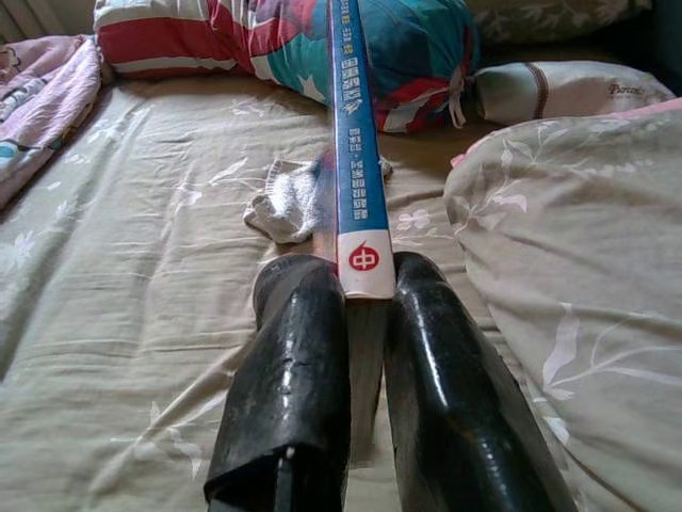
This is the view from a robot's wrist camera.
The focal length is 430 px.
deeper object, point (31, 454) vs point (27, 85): point (27, 85)
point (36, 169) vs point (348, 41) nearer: point (348, 41)
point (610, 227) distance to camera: 14.1 in
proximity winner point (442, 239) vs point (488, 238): point (488, 238)
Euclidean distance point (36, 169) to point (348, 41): 30.8 in
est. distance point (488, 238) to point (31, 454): 19.1 in
